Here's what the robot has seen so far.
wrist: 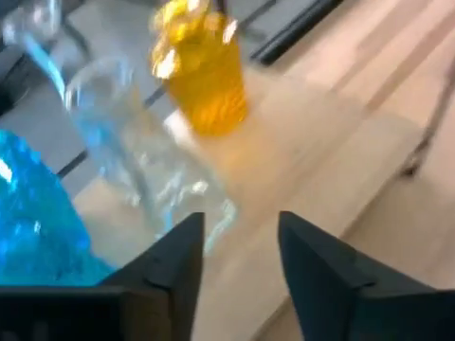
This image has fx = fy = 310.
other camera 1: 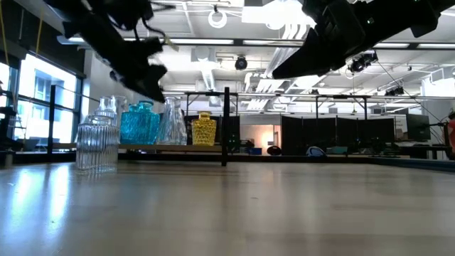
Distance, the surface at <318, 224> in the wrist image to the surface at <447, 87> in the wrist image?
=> The distance is about 0.200 meters.
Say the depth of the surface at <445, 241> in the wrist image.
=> Around 0.220 meters.
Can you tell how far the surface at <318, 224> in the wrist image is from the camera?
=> It's roughly 0.204 meters from the lens.
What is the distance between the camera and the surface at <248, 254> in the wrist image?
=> I'd estimate 0.205 meters.
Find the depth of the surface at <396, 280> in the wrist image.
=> 0.062 meters.
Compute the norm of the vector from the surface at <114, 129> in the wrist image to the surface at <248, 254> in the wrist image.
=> Around 0.126 meters, point to point.
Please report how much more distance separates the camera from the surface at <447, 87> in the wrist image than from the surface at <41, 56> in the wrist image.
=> About 0.114 meters.
